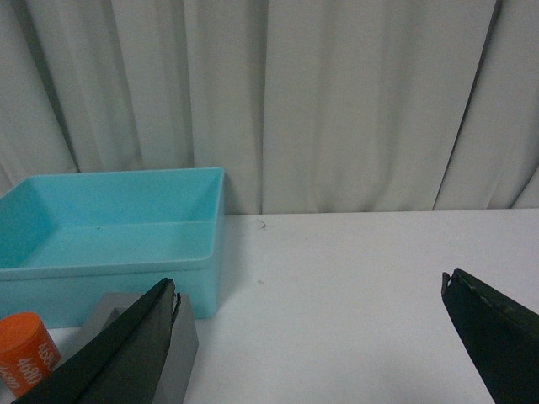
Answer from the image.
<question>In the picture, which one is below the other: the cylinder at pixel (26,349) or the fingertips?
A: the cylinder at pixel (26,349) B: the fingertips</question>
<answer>A</answer>
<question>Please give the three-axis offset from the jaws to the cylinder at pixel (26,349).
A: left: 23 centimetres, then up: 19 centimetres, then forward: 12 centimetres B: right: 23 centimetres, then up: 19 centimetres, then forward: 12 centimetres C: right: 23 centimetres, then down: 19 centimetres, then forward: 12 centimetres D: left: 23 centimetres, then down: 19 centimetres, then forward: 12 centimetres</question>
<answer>D</answer>
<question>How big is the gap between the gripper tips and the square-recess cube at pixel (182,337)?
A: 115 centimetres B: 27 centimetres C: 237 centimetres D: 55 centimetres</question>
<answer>B</answer>
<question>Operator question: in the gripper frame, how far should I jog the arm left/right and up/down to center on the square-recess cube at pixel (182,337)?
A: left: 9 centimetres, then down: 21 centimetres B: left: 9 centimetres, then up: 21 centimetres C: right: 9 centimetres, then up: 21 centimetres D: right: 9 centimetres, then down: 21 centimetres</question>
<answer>A</answer>
